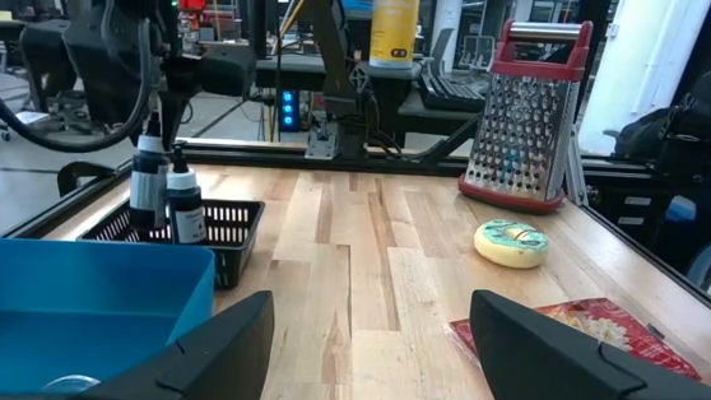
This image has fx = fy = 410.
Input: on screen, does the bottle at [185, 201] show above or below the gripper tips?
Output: In the frame, the bottle at [185, 201] is above the gripper tips.
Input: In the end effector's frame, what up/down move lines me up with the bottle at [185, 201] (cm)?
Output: The gripper's vertical error to the bottle at [185, 201], expressed in its own frame, is 5.6 cm down.
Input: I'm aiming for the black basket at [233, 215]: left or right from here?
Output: From what I can see, left.
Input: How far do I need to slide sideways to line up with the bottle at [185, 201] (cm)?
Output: Estimate: 16.4 cm to the left.
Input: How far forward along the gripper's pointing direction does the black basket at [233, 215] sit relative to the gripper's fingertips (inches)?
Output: The black basket at [233, 215] is 13.6 in ahead.
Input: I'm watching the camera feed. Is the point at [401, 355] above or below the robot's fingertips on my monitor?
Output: The point at [401, 355] appears below the robot's fingertips in the image.
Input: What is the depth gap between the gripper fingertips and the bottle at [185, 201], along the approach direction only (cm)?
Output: The bottle at [185, 201] is 30.2 cm ahead.
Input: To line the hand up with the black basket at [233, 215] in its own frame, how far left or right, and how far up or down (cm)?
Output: Move 12.8 cm to the left and 8.4 cm down.
